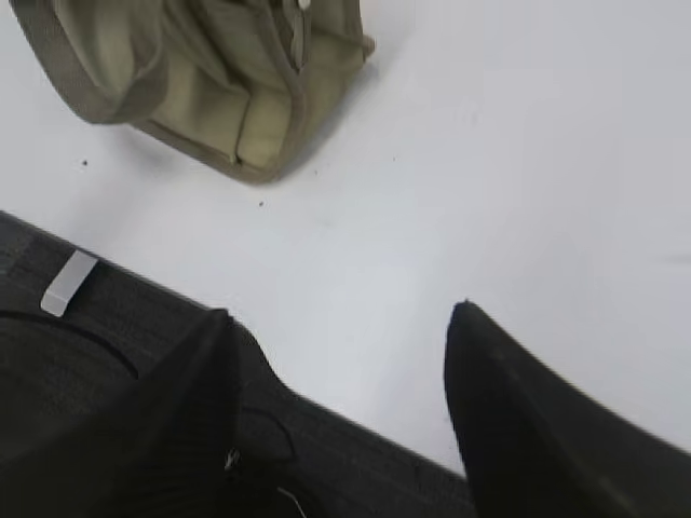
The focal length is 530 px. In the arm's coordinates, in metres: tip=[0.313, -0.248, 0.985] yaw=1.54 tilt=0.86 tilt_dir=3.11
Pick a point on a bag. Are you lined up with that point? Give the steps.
Bag: pixel (205, 86)
Going straight down, the gripper lands at: (336, 472)
Offset right in the image ≈ -0.084 m
Offset up in the image ≈ 0.208 m
Image right, in the arm's axes = (cos(yaw), sin(yaw)) = (cos(1.54), sin(1.54)) = (0.031, 1.000)
Image up, in the arm's axes = (-sin(yaw), cos(yaw)) = (-1.000, 0.031)
Move = offset right * image right + offset up * image up = -0.084 * (0.031, 1.000) + 0.208 * (-1.000, 0.031) = (-0.211, -0.078) m
Goal = tip + move = (0.313, -0.248) + (-0.211, -0.078) = (0.102, -0.326) m
Distance to move = sqrt((-0.211)^2 + (-0.078)^2) = 0.225 m
Lined up (within 0.02 m)? 0.225 >= 0.02, so no
